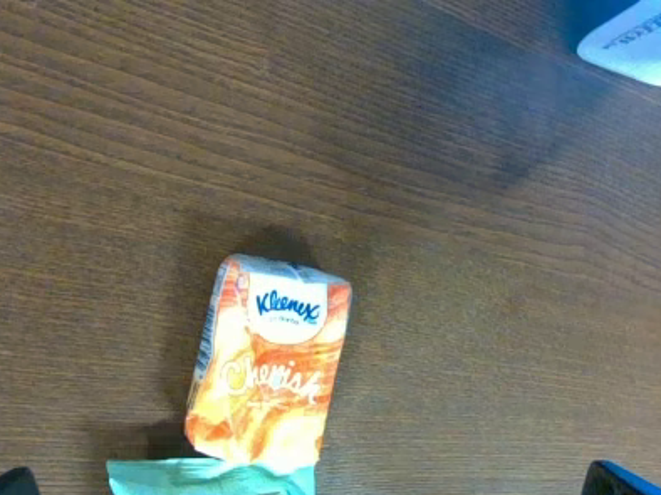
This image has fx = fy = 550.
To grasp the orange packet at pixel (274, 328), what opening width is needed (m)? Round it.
0.05 m
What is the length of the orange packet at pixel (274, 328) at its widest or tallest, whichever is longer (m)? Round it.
0.08 m
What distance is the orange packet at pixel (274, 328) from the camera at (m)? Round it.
0.21 m
